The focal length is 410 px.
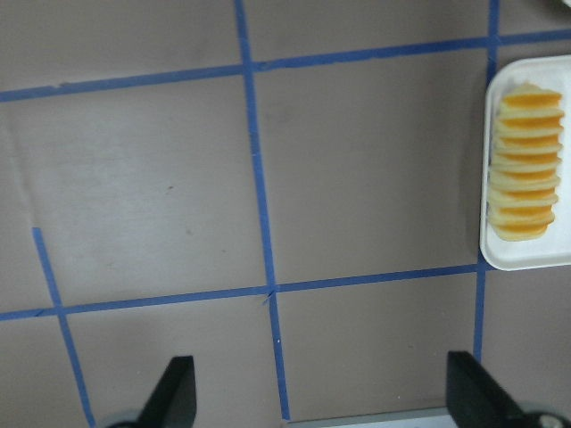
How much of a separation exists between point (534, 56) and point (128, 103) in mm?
404

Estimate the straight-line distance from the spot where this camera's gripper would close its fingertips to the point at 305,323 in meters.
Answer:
0.337

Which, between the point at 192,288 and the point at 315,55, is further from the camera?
the point at 192,288

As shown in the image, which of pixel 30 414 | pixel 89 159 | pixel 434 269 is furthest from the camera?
pixel 30 414

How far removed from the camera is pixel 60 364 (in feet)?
1.650

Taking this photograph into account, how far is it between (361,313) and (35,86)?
421 mm

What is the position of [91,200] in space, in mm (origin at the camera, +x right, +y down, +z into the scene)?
(-209, -15, 442)

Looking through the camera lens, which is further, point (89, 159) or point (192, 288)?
point (192, 288)

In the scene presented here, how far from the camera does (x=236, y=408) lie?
1.721ft

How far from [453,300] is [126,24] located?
17.90 inches

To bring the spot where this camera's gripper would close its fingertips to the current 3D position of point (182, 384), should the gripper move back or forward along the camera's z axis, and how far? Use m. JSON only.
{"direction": "back", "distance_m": 0.030}

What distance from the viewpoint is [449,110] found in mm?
418

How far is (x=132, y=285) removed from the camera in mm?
472

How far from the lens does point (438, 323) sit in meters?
0.491

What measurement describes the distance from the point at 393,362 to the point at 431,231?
172 millimetres

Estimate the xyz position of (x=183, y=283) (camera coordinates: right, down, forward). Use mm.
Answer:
(-118, 80, 472)

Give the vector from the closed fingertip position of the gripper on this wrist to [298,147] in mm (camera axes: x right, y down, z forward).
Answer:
(0, -126, 268)

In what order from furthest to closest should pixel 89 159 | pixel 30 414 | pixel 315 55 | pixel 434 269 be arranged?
pixel 30 414, pixel 434 269, pixel 89 159, pixel 315 55

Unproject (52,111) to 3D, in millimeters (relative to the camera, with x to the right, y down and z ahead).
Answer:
(-236, -103, 415)

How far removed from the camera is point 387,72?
40.7 cm

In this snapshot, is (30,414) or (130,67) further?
(30,414)

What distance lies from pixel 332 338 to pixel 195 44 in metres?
0.356

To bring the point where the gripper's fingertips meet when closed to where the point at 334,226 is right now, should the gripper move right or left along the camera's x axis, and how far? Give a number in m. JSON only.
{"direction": "right", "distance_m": 0.039}

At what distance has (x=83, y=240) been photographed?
17.92 inches

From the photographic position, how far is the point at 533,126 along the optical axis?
38.1 cm

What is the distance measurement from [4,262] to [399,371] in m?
0.478

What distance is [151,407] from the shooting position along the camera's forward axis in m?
0.113
